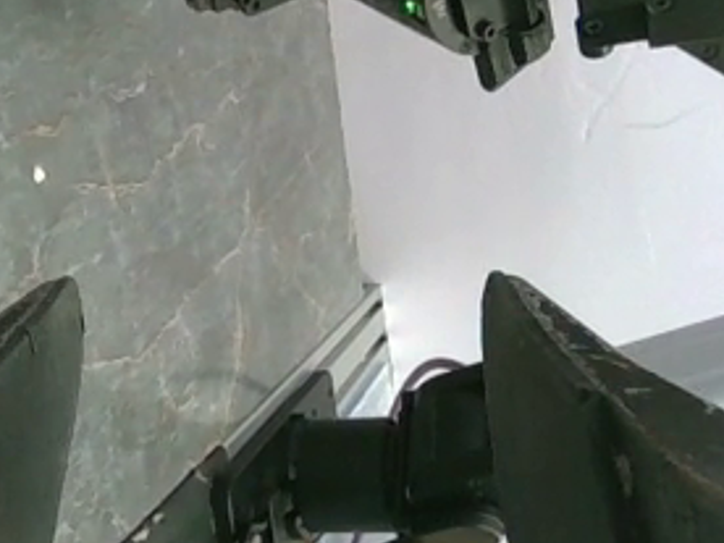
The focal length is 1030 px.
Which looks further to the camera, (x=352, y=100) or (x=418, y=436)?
(x=352, y=100)

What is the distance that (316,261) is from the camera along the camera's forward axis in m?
0.717

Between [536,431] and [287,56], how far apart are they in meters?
0.592

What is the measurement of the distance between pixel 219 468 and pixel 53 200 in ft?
0.622

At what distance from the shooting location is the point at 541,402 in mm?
114

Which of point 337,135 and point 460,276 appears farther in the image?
point 460,276

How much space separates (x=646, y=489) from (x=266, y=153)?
553 millimetres

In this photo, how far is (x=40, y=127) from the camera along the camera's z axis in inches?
14.59

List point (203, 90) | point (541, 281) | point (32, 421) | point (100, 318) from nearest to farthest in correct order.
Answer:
point (32, 421) < point (100, 318) < point (203, 90) < point (541, 281)

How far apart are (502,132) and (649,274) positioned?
0.163 m

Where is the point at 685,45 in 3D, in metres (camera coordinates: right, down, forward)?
(0.091, -0.064, 0.291)

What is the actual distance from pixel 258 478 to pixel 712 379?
22.8 cm

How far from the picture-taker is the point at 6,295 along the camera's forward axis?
0.345 metres

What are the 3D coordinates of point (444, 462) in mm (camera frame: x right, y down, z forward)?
(41, 96, 536)

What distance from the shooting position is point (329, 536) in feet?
2.033

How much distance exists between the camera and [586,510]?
0.098 m

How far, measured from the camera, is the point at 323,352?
711 millimetres

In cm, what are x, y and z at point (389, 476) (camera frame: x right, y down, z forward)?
(1.3, 10.6, 55.5)

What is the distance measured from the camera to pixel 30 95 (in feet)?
1.199

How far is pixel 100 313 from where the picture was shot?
1.345 feet

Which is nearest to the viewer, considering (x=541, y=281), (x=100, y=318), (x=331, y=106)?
(x=100, y=318)

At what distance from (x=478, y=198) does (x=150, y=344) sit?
1.462ft

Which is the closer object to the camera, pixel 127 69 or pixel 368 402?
pixel 127 69
